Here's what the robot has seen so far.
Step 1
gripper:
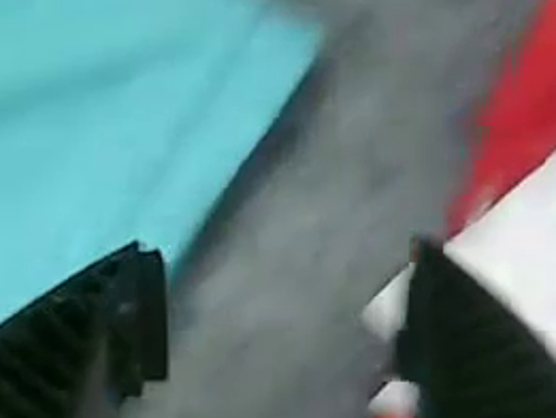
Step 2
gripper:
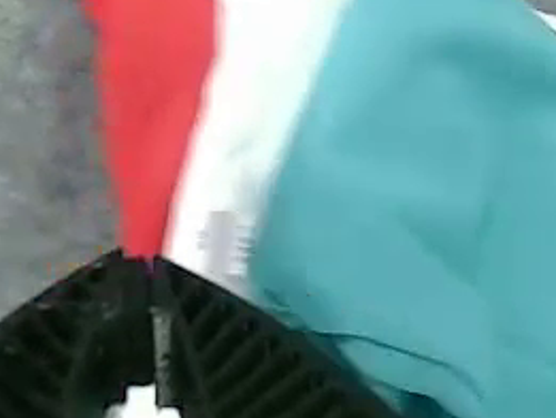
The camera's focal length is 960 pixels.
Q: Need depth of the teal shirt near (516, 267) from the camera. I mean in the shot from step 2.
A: 9.7 inches
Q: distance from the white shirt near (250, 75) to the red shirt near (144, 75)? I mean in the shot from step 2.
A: 1.0 inches
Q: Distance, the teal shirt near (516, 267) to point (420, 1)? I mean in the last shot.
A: 2.8 inches
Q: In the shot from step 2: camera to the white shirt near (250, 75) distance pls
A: 8.9 inches
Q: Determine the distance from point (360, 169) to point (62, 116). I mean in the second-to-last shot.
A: 2.6 inches
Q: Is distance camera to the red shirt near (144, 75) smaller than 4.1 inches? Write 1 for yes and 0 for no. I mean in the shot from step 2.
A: 0
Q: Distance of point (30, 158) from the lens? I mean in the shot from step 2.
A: 9.6 inches
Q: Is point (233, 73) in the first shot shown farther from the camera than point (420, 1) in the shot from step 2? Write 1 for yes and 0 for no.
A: 0
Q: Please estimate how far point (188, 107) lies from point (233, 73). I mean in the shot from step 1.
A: 0.5 inches
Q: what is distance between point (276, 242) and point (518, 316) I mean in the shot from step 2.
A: 2.8 inches
